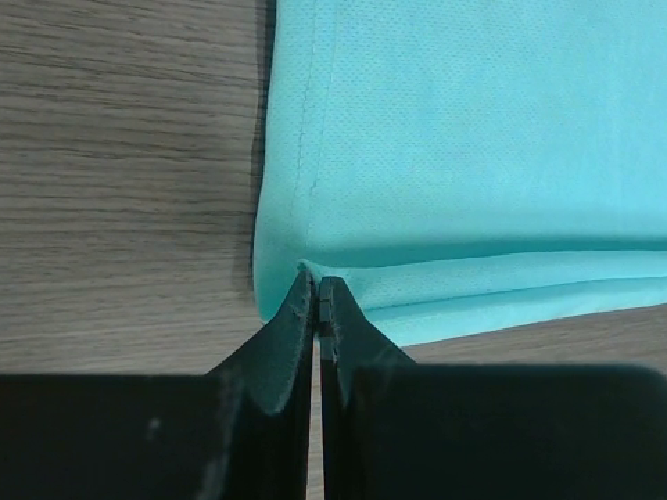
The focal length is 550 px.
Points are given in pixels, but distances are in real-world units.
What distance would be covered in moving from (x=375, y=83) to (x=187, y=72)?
0.175ft

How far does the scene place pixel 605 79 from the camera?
0.191 meters

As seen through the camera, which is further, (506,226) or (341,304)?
(506,226)

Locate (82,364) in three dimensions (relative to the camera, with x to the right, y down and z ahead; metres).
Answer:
(-0.075, 0.034, 0.164)

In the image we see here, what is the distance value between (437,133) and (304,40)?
0.055m

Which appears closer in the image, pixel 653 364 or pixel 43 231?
pixel 43 231

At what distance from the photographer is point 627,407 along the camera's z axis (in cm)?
3.3

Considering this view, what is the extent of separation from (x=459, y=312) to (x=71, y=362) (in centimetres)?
13.1

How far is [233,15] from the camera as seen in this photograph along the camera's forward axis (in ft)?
0.443

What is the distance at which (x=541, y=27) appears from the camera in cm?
17.1

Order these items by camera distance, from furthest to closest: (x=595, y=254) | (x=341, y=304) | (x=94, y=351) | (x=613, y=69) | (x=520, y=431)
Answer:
1. (x=595, y=254)
2. (x=613, y=69)
3. (x=94, y=351)
4. (x=341, y=304)
5. (x=520, y=431)

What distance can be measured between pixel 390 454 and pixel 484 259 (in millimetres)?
179

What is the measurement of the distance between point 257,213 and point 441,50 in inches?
2.92

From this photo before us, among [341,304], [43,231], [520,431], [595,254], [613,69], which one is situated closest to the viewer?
[520,431]

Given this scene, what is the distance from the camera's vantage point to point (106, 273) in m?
0.154

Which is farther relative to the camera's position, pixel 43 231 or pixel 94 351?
pixel 94 351

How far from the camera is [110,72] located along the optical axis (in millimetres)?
130

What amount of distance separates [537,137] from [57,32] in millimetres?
152

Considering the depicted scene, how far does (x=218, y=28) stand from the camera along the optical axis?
13.5cm

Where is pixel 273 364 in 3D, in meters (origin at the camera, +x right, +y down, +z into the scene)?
(-0.009, 0.018, 0.086)

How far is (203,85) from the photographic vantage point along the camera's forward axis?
0.140 meters

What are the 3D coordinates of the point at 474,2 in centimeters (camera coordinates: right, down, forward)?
(4.2, -7.4, 15.8)

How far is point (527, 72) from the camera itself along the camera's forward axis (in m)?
0.177
